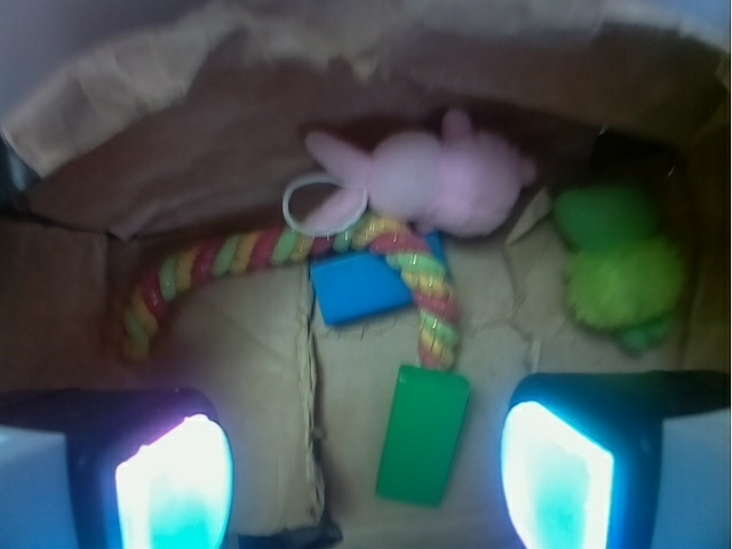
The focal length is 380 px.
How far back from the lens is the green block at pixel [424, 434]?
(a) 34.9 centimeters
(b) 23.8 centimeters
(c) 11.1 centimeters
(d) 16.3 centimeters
(d)
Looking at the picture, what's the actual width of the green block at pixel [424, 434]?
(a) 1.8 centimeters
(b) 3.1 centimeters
(b)
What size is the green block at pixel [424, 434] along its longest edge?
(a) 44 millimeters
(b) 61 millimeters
(b)
